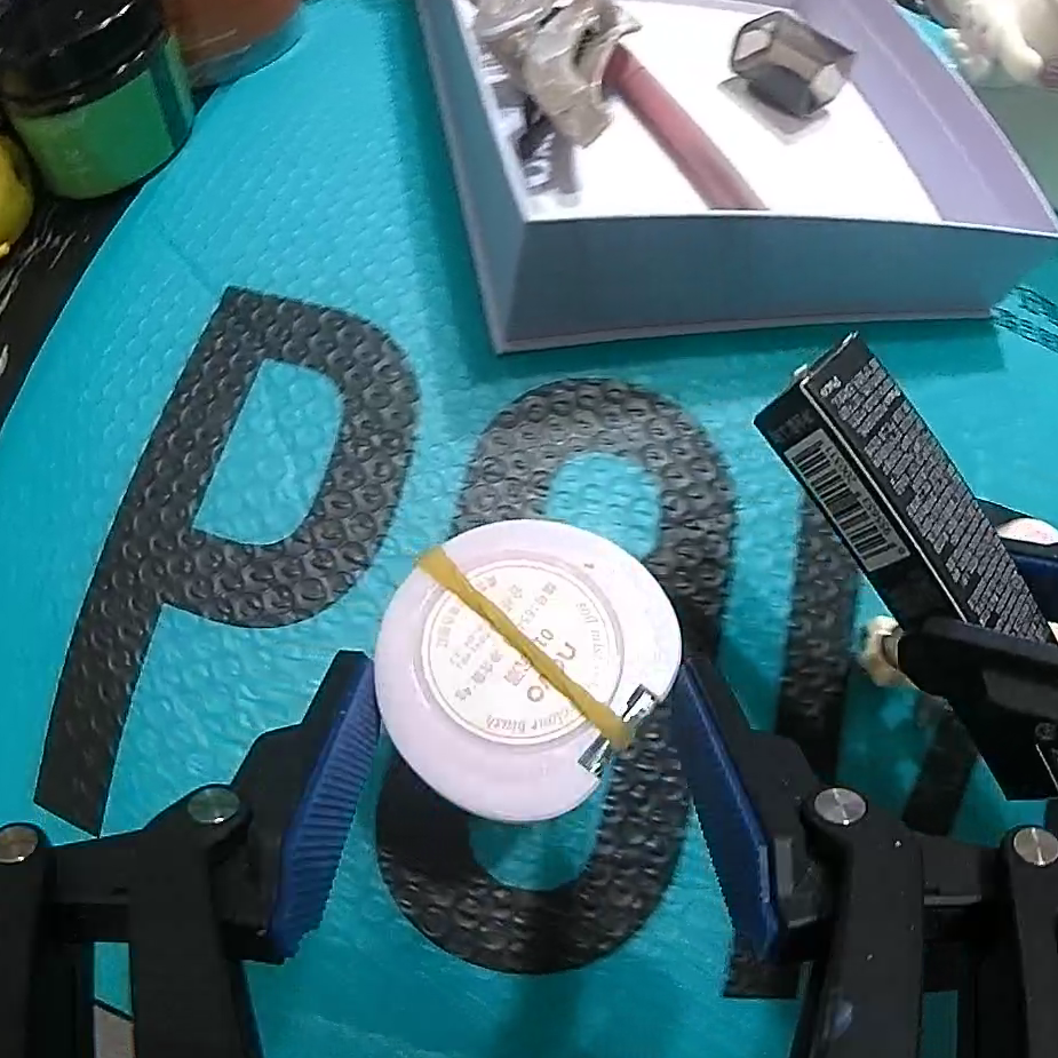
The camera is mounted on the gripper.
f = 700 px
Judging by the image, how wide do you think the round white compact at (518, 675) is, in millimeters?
49 millimeters

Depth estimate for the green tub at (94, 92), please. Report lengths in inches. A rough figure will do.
7 inches

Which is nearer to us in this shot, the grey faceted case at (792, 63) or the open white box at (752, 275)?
The open white box

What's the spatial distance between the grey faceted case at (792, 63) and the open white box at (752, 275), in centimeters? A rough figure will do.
14 centimeters

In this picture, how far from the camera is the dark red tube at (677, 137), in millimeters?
244 millimeters

